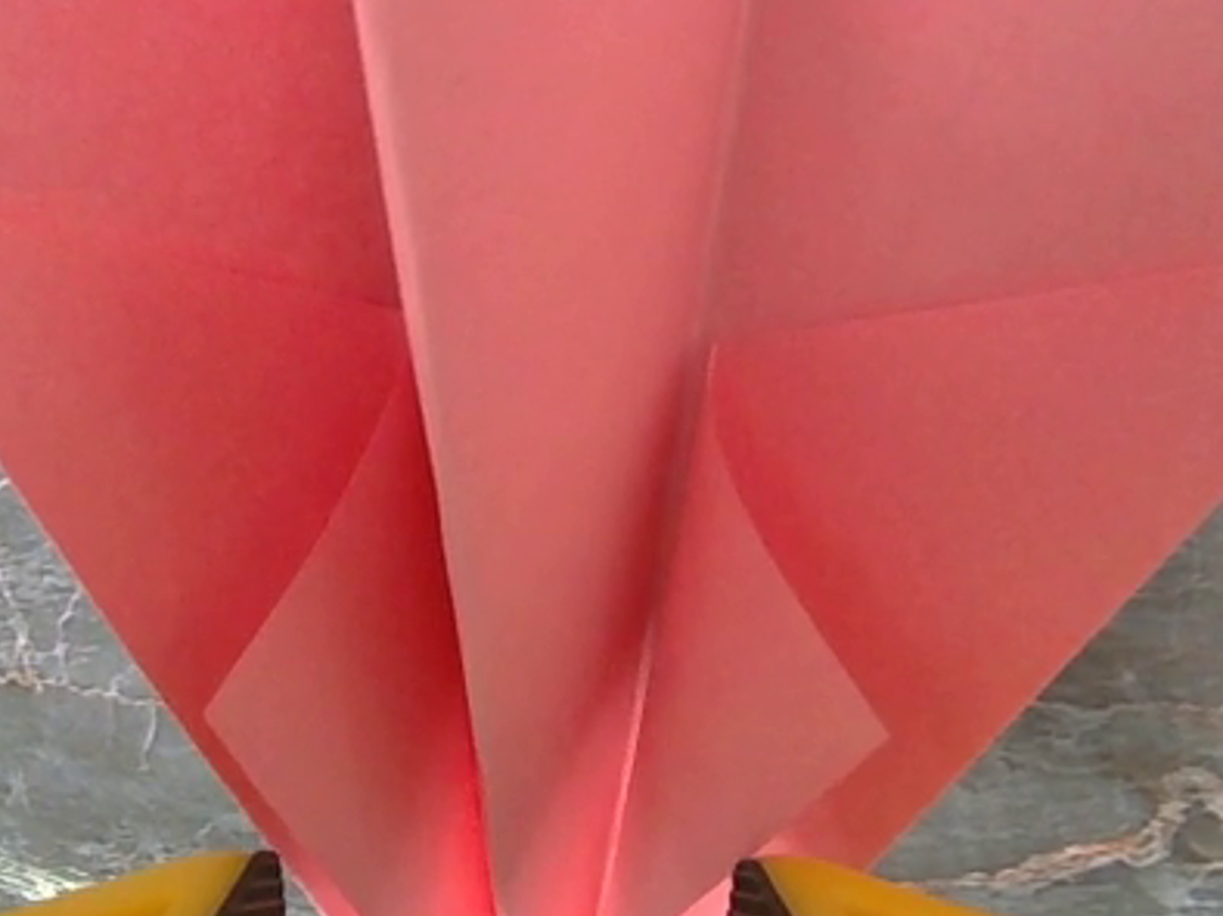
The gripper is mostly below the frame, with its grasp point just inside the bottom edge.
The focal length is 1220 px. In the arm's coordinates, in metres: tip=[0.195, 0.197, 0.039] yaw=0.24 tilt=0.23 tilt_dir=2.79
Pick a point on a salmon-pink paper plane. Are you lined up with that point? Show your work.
Salmon-pink paper plane: pixel (603, 243)
Spot straight below the gripper: (529, 830)
Gap right in the picture ~ 0.006 m
Gap up in the picture ~ 0.051 m
Picture right, in the arm's axes = (cos(yaw), sin(yaw)) = (cos(0.24), sin(0.24)) = (0.971, 0.238)
Picture up, in the arm's axes = (-sin(yaw), cos(yaw)) = (-0.238, 0.971)
Move = gap right * picture right + gap up * picture up = 0.006 * (0.971, 0.238) + 0.051 * (-0.238, 0.971) = (-0.006, 0.051) m
Target = tip + move = (0.195, 0.197) + (-0.006, 0.051) = (0.189, 0.248) m
Length of the move = sqrt((-0.006)**2 + 0.051**2) = 0.051 m
Lined up (within 0.02 m)? 0.051 >= 0.02, so no
